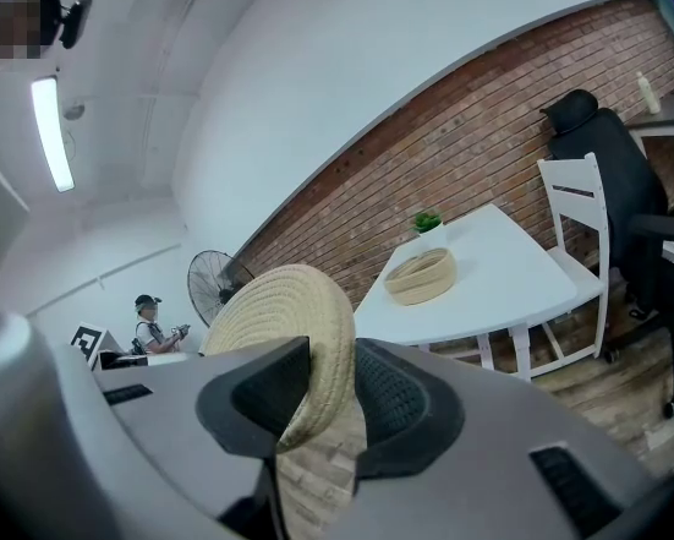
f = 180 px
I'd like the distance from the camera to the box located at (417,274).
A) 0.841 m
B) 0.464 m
B)
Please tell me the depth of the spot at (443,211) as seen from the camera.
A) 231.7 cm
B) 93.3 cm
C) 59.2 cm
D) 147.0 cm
B)
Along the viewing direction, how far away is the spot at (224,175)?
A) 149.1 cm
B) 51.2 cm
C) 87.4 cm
A)
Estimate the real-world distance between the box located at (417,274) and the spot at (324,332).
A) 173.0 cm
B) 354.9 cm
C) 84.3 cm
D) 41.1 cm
D)
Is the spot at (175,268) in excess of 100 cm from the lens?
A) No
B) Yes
B)
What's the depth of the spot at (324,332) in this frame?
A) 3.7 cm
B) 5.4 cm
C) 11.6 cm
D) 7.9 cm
C)
